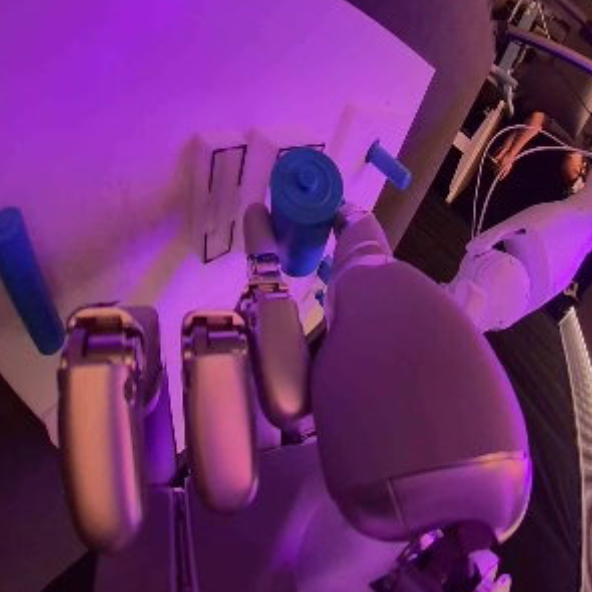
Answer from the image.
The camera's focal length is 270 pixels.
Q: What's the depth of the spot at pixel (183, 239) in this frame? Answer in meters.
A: 0.135
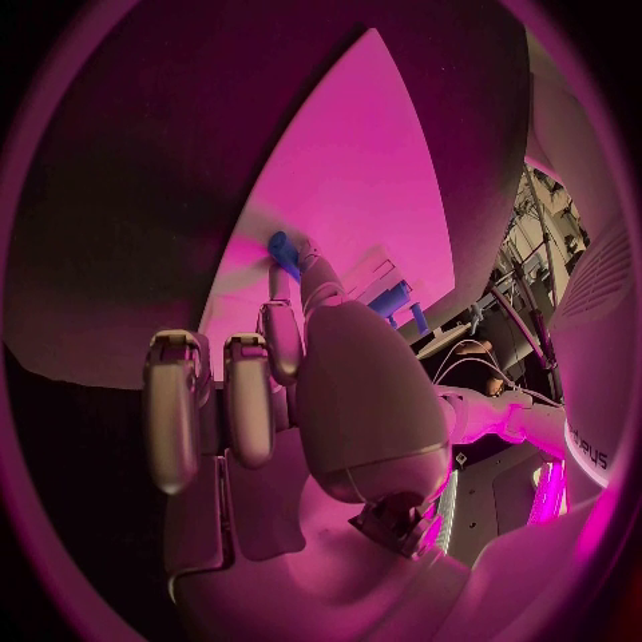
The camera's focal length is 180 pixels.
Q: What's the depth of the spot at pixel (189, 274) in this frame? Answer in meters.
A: 0.111
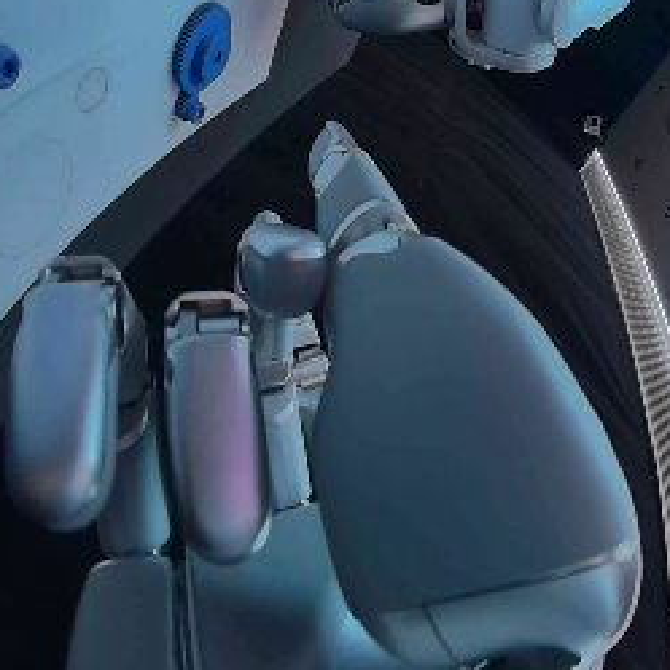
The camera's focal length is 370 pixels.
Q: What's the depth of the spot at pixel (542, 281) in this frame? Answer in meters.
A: 1.438
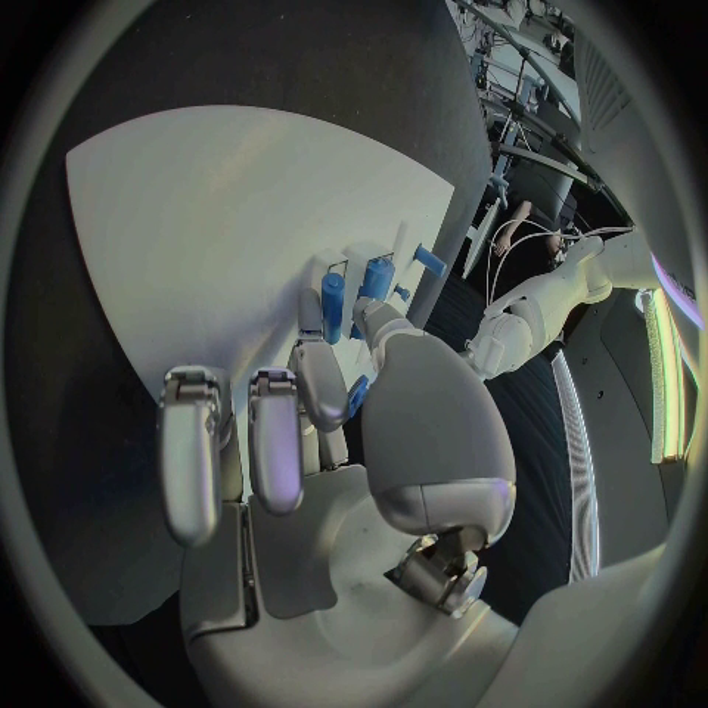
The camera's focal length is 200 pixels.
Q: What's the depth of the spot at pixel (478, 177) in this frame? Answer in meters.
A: 0.344
